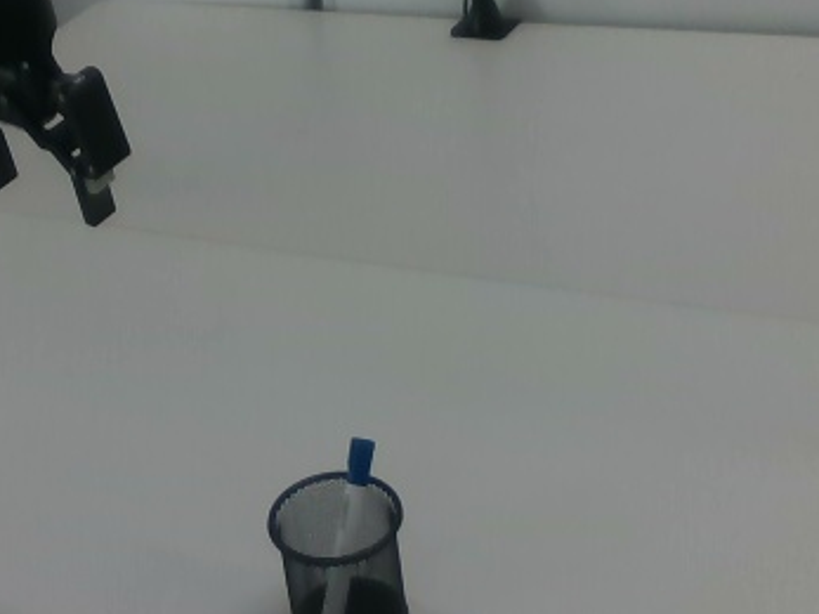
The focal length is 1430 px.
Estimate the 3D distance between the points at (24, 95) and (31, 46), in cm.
3.4
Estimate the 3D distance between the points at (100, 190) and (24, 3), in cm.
12.2
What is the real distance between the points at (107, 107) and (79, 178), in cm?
5.2
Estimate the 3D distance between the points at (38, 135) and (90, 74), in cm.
5.2
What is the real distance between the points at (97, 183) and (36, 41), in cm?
9.3
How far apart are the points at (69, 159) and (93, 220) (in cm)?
4.7
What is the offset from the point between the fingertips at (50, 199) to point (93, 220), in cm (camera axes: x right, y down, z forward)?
3.2, 1.6, -3.6
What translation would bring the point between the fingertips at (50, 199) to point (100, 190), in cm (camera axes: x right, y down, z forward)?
3.8, -0.1, -4.9
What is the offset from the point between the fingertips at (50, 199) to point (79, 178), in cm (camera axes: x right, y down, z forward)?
2.6, -0.8, -5.6
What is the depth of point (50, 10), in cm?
82.7
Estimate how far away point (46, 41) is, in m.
0.82
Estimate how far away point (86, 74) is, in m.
0.82
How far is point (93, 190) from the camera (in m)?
0.86
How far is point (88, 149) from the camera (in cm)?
82.7
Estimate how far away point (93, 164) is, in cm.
83.3
